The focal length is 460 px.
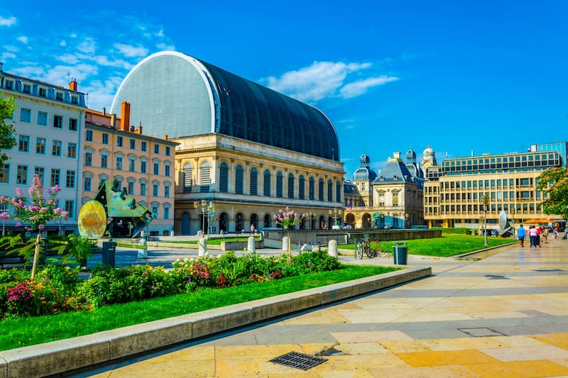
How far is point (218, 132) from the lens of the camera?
7862cm

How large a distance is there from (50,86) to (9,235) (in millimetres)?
36714

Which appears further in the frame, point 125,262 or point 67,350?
point 125,262

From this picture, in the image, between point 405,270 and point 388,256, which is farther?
point 388,256

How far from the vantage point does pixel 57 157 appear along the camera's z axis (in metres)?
51.5

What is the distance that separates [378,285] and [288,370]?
879cm

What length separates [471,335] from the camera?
357 inches

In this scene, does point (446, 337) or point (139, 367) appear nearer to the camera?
point (139, 367)

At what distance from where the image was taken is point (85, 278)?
1552cm

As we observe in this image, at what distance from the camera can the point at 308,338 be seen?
8.89 m

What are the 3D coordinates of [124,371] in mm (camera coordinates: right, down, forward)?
(-2404, 2763, 6992)

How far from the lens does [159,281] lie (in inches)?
456

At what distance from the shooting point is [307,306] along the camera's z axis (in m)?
11.7

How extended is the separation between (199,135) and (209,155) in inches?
173

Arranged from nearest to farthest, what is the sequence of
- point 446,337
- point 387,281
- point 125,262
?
point 446,337 < point 387,281 < point 125,262

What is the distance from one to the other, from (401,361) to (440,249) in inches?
1176

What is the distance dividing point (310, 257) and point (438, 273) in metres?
6.49

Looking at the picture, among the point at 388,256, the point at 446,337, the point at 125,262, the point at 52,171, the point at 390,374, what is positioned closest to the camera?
the point at 390,374

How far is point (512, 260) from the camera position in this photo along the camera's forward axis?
94.6ft

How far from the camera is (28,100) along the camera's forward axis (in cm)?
4859

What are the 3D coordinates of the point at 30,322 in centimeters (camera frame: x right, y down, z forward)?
(-461, 242, 842)

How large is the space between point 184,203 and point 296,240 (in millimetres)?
31494

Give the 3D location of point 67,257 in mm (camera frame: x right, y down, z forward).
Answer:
(-5918, 1879, 12648)
